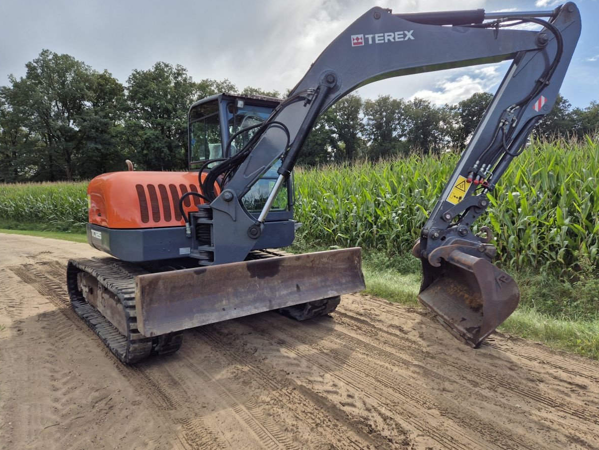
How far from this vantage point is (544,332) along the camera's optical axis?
3615 mm

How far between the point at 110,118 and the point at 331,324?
41211 mm

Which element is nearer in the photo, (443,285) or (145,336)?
(145,336)

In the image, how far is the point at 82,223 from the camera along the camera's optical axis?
14829 millimetres

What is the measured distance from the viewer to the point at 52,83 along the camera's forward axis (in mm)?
38184

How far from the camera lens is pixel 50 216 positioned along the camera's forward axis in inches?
636

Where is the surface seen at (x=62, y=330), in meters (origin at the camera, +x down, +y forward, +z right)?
(1.21, 4.26, -2.70)

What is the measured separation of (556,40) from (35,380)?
5372mm

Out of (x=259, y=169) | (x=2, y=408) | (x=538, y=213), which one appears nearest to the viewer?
(x=2, y=408)

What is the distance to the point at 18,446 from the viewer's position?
2.30 meters

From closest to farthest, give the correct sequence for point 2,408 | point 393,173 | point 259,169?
point 2,408
point 259,169
point 393,173

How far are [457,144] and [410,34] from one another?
465cm

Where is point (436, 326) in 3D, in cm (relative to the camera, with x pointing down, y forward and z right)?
(108, 396, 147)

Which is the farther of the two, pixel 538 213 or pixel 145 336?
pixel 538 213

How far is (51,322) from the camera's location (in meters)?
4.55

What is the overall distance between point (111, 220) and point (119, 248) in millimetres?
308

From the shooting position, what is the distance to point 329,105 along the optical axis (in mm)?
3529

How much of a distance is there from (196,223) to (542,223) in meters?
4.45

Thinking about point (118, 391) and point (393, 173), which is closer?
point (118, 391)

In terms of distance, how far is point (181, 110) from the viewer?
32.5m

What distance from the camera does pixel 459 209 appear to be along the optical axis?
3509mm

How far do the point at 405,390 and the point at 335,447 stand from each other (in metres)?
0.80

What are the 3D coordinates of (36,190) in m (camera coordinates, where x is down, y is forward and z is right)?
(-1.69, 17.99, -12.72)
